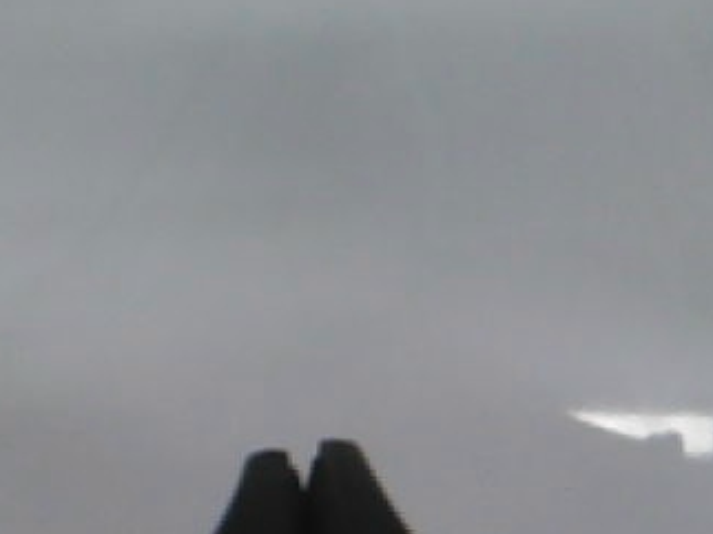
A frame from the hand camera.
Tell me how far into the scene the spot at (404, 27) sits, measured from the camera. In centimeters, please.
Roughly 20.8 centimeters from the viewpoint.
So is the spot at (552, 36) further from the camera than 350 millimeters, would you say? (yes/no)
no
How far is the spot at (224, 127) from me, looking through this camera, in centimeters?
Close to 21.0 centimeters.
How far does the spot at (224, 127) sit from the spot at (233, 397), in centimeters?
Roughly 5.2 centimeters in a straight line.
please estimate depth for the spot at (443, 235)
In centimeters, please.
The spot at (443, 235) sits about 20.7 centimeters away.
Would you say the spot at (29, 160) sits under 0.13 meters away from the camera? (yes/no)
no
